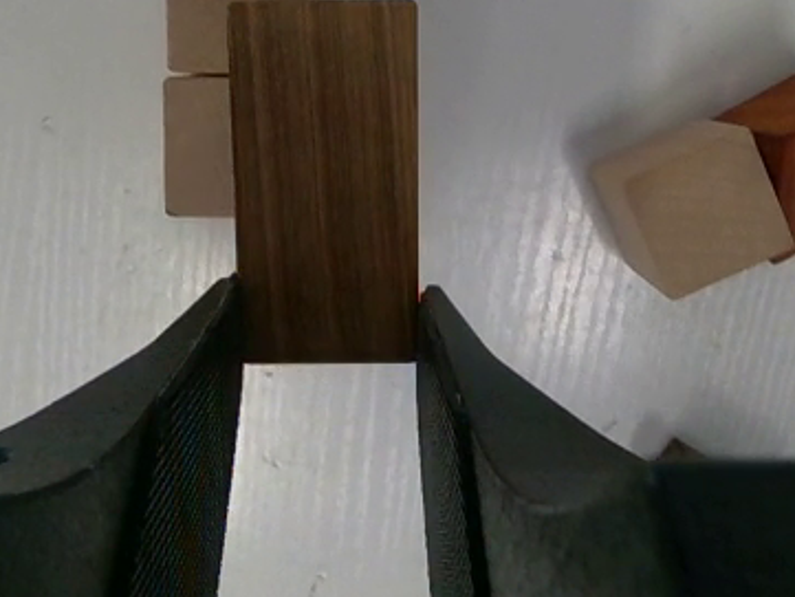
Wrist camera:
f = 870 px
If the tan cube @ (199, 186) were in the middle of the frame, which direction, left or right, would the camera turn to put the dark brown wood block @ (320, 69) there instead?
right

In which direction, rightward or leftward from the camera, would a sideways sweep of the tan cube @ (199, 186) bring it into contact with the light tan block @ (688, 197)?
rightward

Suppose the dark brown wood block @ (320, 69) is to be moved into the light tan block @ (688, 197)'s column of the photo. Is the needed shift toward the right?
yes

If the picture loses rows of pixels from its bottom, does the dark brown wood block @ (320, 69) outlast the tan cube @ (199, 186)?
yes

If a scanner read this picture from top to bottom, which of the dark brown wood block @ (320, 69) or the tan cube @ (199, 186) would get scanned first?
the dark brown wood block

